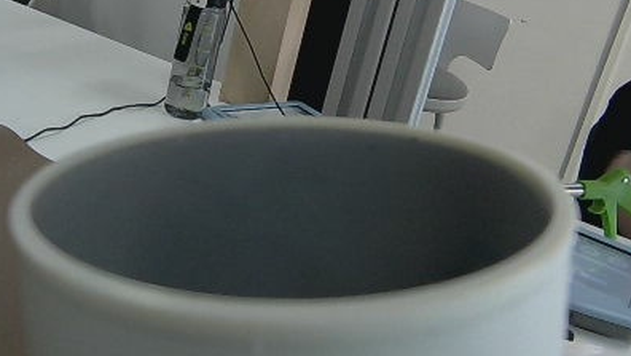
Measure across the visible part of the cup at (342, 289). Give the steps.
Physical size ≈ 7.9 cm
Edge pixels: (23, 289), (566, 289)
Size in pixels = 566 - 23 = 543 px
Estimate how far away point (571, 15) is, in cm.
220.1
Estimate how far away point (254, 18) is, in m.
1.258
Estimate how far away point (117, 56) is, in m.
1.440
